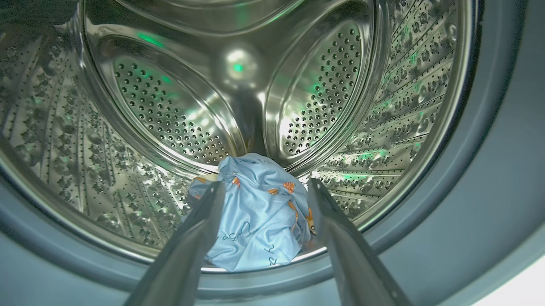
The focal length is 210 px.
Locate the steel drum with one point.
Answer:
(170, 106)

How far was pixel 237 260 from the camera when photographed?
0.662ft

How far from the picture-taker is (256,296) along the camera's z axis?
18.9cm

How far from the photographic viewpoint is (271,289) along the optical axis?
19.2cm

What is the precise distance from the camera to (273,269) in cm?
20.1

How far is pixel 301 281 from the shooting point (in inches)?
7.63

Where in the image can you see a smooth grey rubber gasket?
(489, 169)

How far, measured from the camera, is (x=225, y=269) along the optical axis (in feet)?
0.657

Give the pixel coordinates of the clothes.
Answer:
(255,220)
